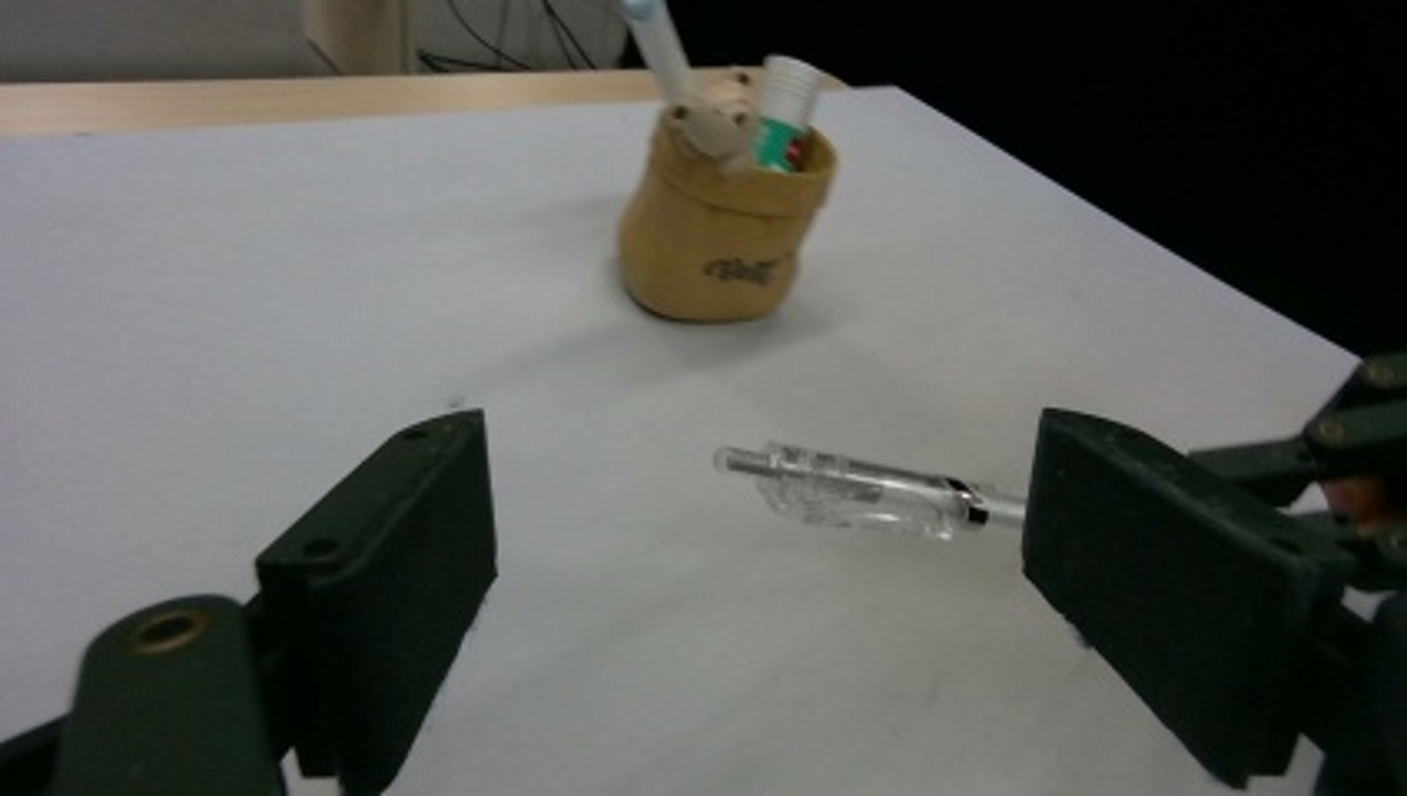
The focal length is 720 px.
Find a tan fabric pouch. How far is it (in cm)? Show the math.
Position in the image: (711, 233)
Edge pixels: (640, 186), (798, 245)
Size in the image = sqrt((798 - 640)^2 + (245 - 186)^2) = 169 px
Actual size: about 7.1 cm
Distance from the camera = focal length * actual size / size in the image = 720 * 7.1 / 169 = 30.2 cm
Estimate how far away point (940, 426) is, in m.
0.317
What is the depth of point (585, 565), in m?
0.221
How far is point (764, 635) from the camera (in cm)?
22.0
